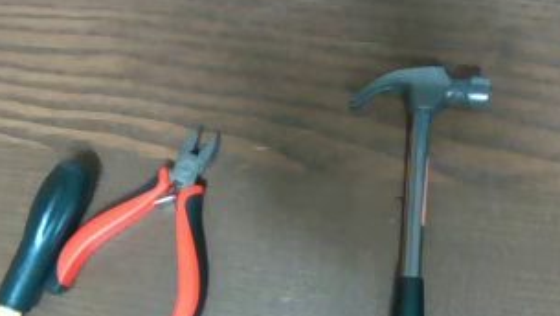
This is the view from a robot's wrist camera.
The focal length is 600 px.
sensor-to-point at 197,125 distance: 0.311m
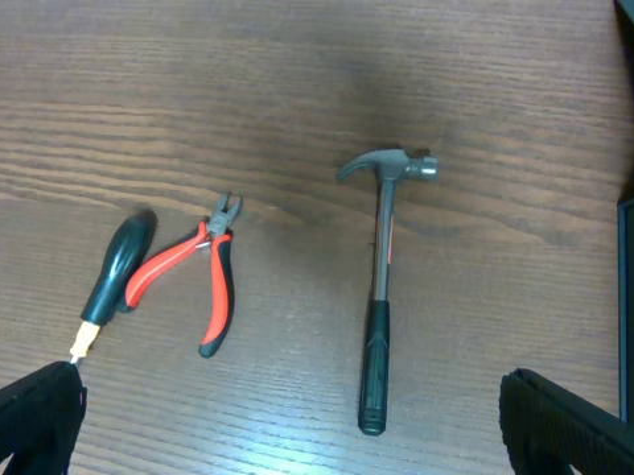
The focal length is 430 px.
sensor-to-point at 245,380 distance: 0.279m
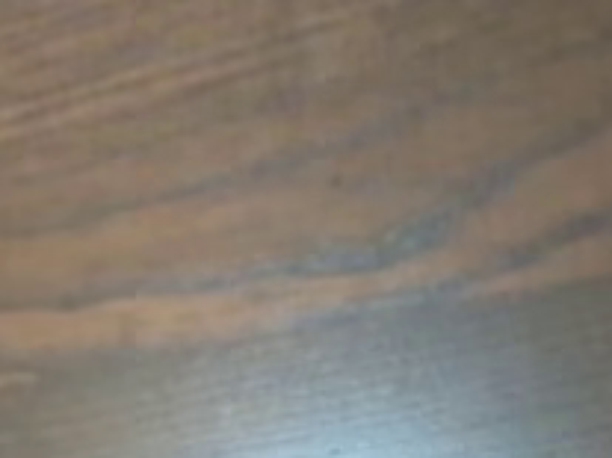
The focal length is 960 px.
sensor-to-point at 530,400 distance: 0.274m
